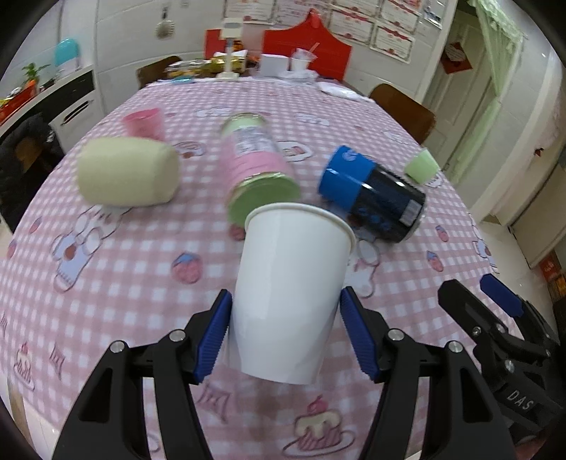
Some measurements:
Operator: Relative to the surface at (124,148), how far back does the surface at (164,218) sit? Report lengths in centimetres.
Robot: 4.8
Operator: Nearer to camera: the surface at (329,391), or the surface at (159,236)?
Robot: surface at (329,391)
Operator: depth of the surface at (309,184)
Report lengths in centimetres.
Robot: 26.9
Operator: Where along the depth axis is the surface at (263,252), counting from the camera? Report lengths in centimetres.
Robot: 10.8
